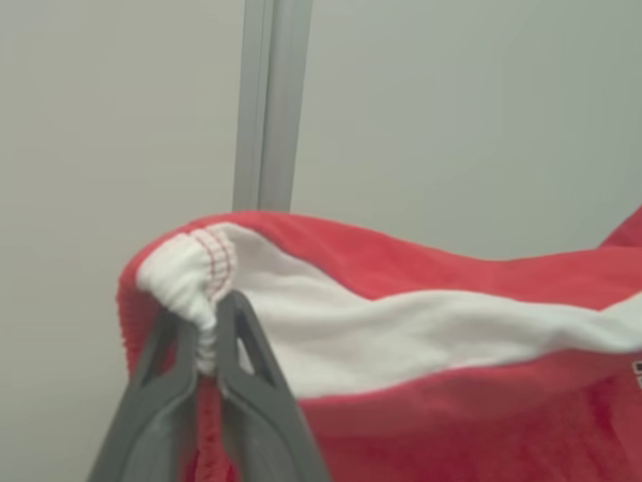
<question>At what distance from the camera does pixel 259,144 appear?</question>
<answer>0.502 m</answer>
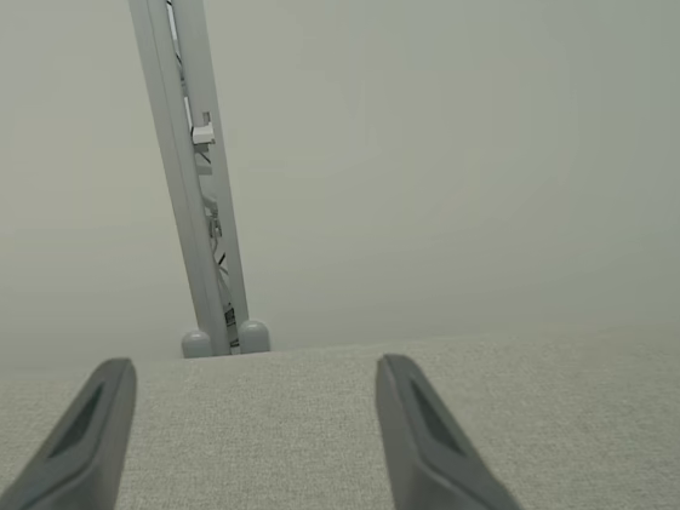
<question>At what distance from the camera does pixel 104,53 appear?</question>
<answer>0.617 m</answer>
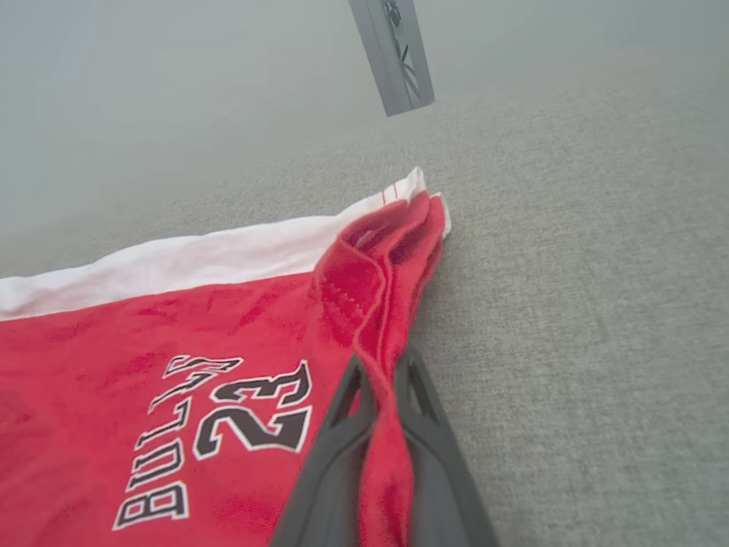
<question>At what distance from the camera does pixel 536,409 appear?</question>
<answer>0.107 m</answer>
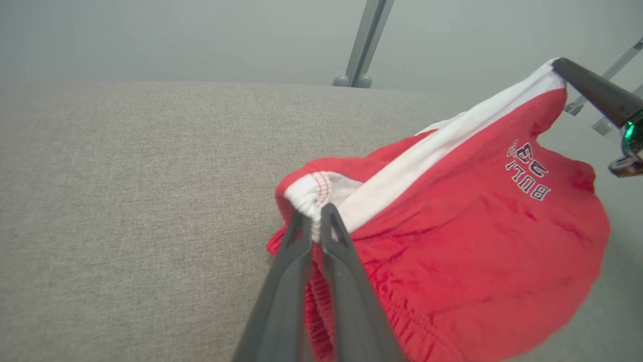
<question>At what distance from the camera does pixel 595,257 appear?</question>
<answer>0.187 m</answer>
